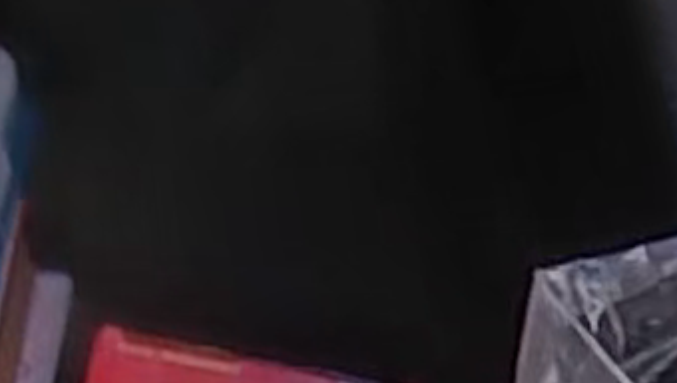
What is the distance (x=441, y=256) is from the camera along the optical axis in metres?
0.868

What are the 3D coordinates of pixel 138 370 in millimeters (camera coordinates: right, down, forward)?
(-94, 84, 729)

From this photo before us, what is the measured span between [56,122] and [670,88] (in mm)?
342

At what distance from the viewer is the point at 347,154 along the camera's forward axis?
0.873 meters

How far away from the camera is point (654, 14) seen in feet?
2.074

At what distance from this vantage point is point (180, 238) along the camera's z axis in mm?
833

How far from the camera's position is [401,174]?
2.885 ft

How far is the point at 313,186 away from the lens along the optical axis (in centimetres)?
85.9

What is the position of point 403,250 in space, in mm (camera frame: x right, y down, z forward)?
(36, 33, 865)

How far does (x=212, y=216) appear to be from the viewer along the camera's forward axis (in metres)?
0.840

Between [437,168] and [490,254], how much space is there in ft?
0.201

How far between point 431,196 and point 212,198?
12.7 cm

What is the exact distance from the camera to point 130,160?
83.0 centimetres

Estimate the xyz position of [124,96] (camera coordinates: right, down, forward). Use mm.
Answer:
(-117, -51, 834)

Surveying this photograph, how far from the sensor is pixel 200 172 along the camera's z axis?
842 millimetres
